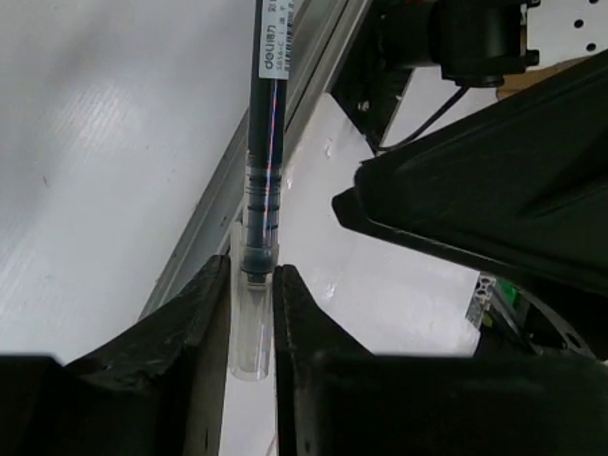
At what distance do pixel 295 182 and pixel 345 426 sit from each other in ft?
1.452

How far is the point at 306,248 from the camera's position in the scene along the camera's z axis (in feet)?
1.643

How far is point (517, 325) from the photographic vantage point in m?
0.973

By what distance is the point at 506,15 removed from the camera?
431 mm

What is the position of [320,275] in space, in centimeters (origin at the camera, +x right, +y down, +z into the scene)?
(1.5, 4.7, 52.7)

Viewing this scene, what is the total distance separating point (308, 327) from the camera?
0.311ft

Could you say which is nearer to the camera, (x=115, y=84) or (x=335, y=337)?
(x=335, y=337)

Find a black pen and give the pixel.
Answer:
[270, 85]

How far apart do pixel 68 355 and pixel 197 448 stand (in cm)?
28.3

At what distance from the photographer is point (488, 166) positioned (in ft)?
0.379

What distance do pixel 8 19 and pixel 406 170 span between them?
25.9cm

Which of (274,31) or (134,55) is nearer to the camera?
(274,31)

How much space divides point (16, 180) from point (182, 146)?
0.119m

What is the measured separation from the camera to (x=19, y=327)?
30.5cm

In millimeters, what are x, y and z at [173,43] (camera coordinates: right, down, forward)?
(-90, -126, 355)

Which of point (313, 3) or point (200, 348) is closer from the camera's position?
point (200, 348)

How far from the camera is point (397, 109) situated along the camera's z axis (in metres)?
0.586

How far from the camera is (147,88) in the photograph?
34.5 cm
